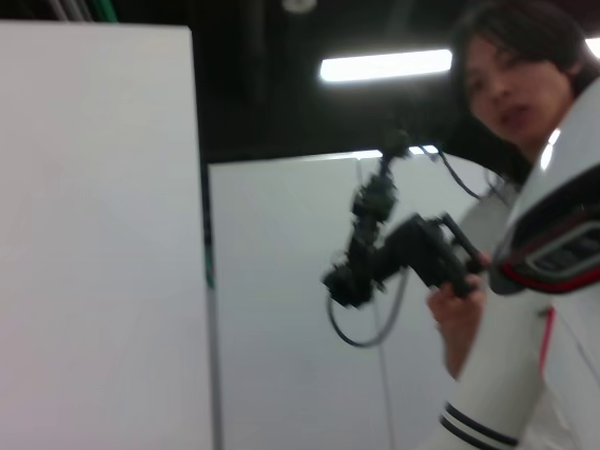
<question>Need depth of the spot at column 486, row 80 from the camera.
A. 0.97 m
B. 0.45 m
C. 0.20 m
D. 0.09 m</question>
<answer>A. 0.97 m</answer>
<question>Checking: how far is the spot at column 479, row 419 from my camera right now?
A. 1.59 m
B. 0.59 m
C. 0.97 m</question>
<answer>B. 0.59 m</answer>
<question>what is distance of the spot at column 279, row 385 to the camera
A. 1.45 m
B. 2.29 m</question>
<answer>A. 1.45 m</answer>
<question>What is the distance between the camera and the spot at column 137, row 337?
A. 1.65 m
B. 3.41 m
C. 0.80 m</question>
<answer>C. 0.80 m</answer>
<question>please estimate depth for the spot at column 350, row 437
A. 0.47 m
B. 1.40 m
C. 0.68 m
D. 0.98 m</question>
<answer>B. 1.40 m</answer>
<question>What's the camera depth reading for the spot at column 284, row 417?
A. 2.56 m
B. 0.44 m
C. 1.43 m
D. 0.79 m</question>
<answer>C. 1.43 m</answer>
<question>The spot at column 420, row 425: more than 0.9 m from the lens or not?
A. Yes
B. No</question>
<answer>A. Yes</answer>
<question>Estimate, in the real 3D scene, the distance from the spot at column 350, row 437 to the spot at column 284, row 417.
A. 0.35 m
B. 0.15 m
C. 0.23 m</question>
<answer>B. 0.15 m</answer>
